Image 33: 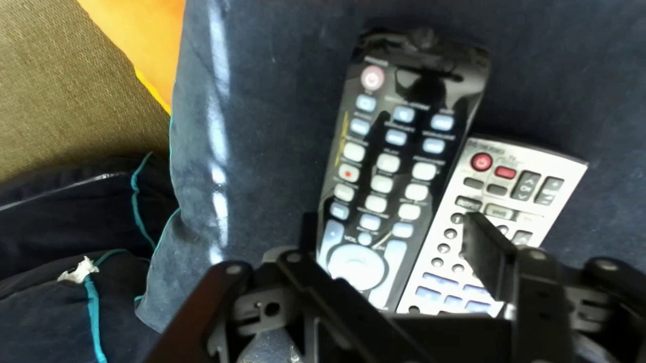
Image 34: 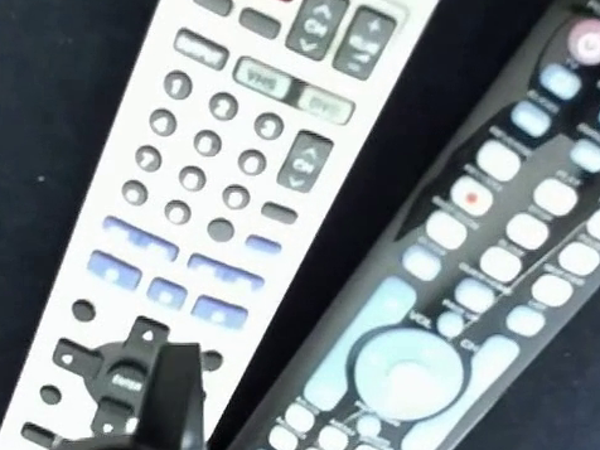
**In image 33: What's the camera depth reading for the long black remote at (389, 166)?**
The camera depth at the long black remote at (389, 166) is 144mm.

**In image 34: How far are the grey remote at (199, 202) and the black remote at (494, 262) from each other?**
The 3D distance between the grey remote at (199, 202) and the black remote at (494, 262) comes to 66mm.

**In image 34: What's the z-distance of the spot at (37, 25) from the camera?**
The spot at (37, 25) is at a depth of 196mm.

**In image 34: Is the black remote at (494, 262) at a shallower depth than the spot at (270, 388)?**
yes

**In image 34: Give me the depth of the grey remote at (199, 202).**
The estimated depth of the grey remote at (199, 202) from the camera is 205mm.

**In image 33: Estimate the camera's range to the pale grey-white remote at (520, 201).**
In camera coordinates, the pale grey-white remote at (520, 201) has a depth of 164mm.

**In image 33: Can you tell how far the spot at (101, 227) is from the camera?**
The camera is separated from the spot at (101, 227) by 405mm.

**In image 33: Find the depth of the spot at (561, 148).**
The distance between the lens and the spot at (561, 148) is 170mm.

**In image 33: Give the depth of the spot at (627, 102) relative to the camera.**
The spot at (627, 102) sits 164mm from the camera.

